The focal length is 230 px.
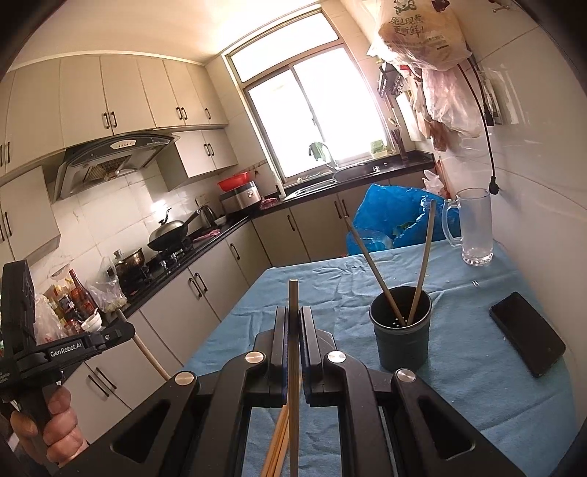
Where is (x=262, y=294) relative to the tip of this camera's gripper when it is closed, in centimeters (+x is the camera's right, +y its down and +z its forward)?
(-7.5, 7.7, 49.2)

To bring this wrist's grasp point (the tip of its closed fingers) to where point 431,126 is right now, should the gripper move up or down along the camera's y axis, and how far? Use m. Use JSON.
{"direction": "up", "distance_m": 0.591}

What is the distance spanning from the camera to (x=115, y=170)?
107.3cm

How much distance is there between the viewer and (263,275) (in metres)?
0.732

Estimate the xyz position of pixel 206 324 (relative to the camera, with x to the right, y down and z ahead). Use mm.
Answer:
(-489, 417, 1215)

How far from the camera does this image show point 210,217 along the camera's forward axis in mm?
1912

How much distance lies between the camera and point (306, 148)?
201.5 cm

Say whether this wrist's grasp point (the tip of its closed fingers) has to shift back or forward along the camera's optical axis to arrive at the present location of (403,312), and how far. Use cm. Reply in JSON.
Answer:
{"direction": "forward", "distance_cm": 14.6}

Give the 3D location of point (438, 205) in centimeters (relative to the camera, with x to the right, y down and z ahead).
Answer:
(50.6, -16.4, 62.6)

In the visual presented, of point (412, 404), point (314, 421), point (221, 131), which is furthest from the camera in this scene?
point (221, 131)

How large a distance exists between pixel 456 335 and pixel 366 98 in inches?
80.02

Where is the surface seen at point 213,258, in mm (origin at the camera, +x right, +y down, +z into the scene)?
(-479, 32, 1377)

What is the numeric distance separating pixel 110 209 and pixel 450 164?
6.873ft

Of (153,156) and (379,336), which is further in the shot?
(153,156)

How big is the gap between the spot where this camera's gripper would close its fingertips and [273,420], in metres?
0.240

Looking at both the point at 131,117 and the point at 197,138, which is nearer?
the point at 131,117

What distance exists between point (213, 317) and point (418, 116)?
5.274ft

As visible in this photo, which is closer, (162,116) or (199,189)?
(162,116)

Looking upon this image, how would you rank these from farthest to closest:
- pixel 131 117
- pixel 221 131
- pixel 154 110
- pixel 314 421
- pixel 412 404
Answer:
pixel 221 131 > pixel 154 110 > pixel 131 117 > pixel 314 421 > pixel 412 404

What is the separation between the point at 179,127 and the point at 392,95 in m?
1.685

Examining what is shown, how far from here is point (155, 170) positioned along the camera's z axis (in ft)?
5.248

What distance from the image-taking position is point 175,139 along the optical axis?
4.341ft

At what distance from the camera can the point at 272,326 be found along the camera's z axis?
47.8 centimetres

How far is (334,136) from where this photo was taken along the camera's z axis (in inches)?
73.14

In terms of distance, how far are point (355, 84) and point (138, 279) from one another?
7.415 ft

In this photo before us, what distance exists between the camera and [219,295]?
135.8cm

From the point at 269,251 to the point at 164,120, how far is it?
54.72 inches
